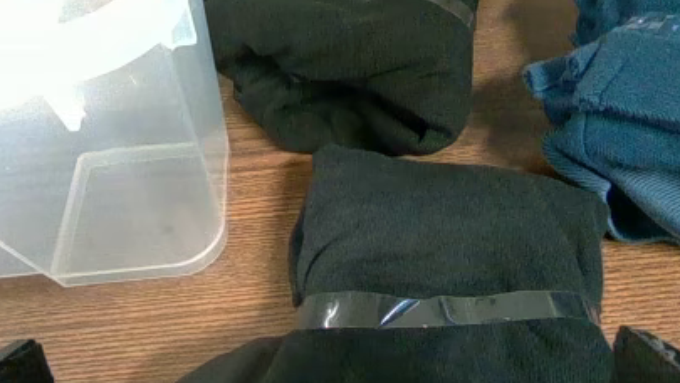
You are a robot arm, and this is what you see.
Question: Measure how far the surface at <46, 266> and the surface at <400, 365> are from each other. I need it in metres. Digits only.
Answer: 0.148

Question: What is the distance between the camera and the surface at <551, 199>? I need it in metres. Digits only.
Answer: 0.203

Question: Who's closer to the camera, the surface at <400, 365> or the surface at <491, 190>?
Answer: surface at <400, 365>

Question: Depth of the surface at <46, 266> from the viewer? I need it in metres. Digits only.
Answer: 0.216

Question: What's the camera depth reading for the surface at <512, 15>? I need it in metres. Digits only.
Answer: 0.323

